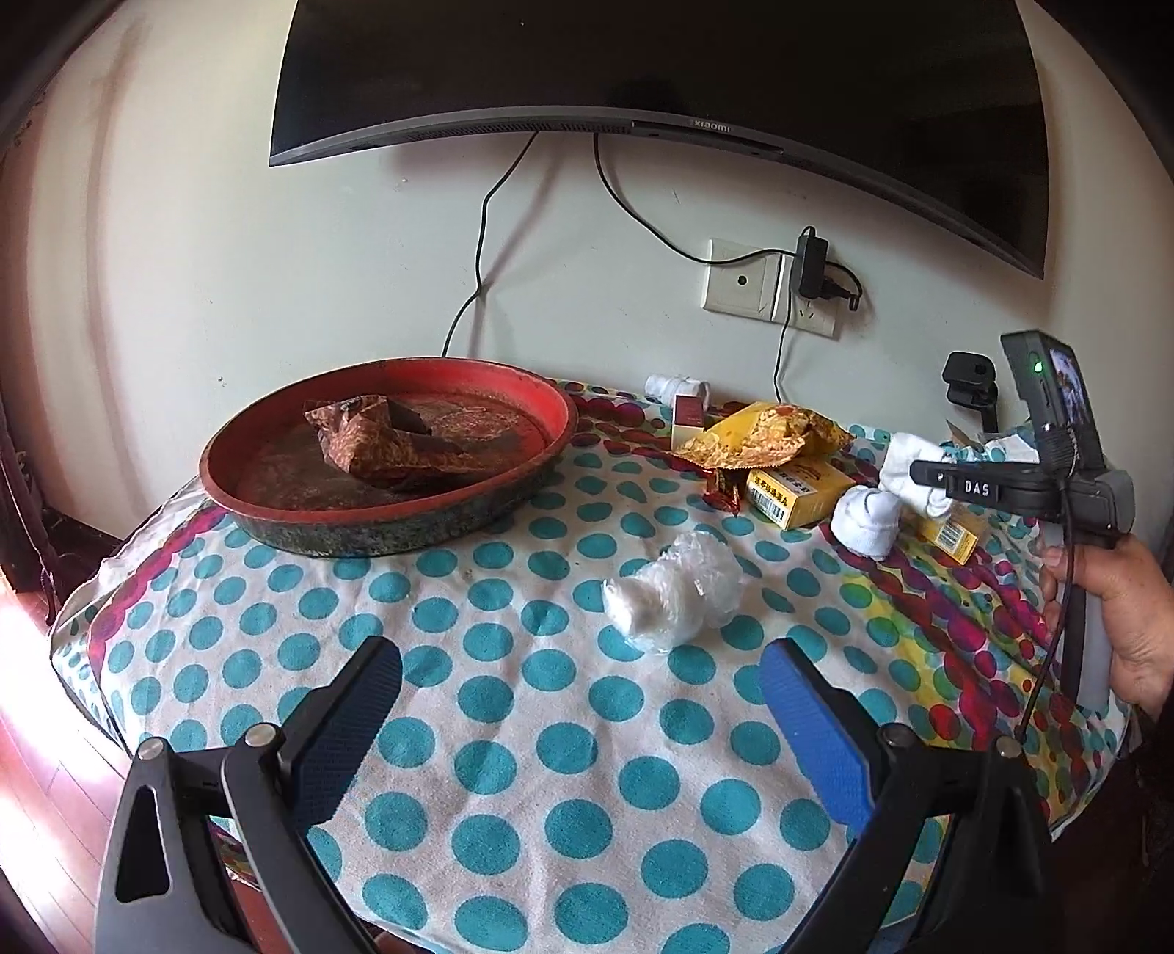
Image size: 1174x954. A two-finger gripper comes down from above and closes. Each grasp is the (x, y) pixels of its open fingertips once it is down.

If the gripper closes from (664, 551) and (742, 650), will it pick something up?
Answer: Yes

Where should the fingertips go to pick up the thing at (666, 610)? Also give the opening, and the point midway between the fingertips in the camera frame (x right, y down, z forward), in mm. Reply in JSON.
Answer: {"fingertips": [[637, 559], [722, 657]], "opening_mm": 76, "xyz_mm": [49, 49, 220]}

